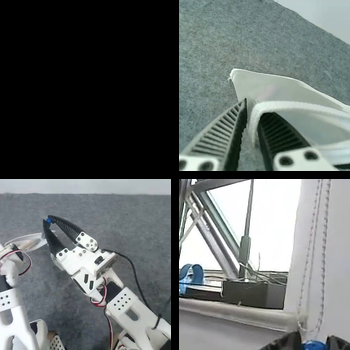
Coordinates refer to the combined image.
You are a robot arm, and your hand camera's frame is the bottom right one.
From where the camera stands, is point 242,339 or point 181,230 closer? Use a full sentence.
From the camera's viewpoint, the closer of point 242,339 and point 181,230 is point 242,339.
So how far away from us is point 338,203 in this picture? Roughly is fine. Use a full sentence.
The estimated depth of point 338,203 from the camera is 0.66 m.
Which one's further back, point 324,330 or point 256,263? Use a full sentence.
Of point 324,330 and point 256,263, the more distant from the viewpoint is point 256,263.
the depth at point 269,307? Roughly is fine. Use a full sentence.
The camera sees point 269,307 at a depth of 0.79 m.
